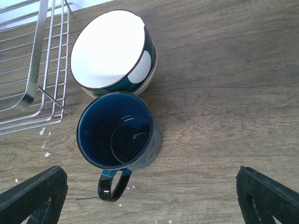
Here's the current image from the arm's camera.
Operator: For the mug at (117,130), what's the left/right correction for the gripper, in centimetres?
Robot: left: 5 centimetres
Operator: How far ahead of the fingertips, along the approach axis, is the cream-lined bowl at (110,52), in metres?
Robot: 0.18 metres
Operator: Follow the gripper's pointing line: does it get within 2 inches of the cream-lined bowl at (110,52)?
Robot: no
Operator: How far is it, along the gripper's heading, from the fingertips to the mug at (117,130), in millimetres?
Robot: 168 millimetres
